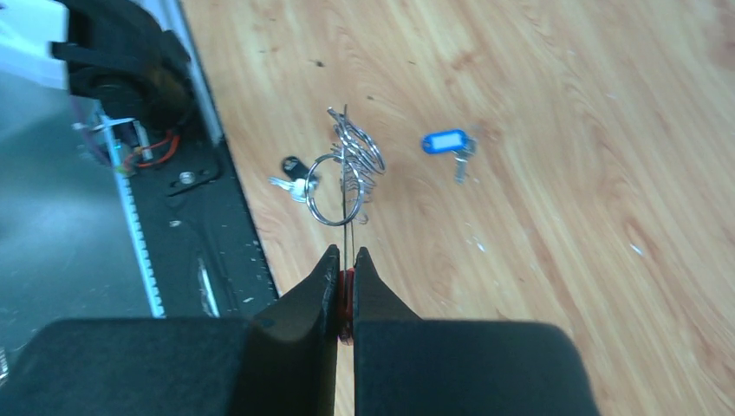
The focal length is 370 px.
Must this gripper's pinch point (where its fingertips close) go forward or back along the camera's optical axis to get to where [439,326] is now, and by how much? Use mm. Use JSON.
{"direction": "back", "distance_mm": 116}

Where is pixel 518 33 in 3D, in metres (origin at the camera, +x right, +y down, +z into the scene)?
(0.176, -0.196, 0.421)

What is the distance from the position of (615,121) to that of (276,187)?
0.372 metres

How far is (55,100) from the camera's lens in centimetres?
44.9

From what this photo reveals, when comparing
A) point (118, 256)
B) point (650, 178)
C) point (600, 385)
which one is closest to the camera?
point (600, 385)

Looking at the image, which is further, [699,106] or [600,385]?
[699,106]

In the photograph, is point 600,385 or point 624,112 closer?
point 600,385

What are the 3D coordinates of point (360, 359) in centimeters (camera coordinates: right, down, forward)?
(0.0, 1.3, 3.2)

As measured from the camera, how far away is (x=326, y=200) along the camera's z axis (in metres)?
0.402

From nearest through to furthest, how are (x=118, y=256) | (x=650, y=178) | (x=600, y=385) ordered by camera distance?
(x=600, y=385) → (x=650, y=178) → (x=118, y=256)

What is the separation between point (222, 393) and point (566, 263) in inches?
15.98

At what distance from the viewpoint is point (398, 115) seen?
1.357 feet

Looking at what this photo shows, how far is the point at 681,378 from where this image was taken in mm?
345

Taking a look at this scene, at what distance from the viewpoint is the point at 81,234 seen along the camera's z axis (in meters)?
0.413

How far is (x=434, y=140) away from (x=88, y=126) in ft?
1.326

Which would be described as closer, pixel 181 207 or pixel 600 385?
pixel 600 385

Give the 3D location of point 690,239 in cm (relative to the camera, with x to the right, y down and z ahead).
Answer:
(32.5, 3.4, 36.7)

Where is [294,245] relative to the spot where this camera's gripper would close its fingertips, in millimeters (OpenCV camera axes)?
(-68, 23, 247)

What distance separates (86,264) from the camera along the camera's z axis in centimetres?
40.6

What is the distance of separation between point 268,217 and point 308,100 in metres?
0.142

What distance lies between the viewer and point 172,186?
0.411 m

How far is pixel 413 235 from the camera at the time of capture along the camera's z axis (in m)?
0.388

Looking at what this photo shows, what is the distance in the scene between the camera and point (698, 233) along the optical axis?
0.368 m

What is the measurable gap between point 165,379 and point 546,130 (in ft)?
1.427

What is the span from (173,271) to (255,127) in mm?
180

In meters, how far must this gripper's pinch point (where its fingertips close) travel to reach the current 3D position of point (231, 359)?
0.118

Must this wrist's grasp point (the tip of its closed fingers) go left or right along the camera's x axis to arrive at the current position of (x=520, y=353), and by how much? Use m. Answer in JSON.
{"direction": "right", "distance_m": 0.019}
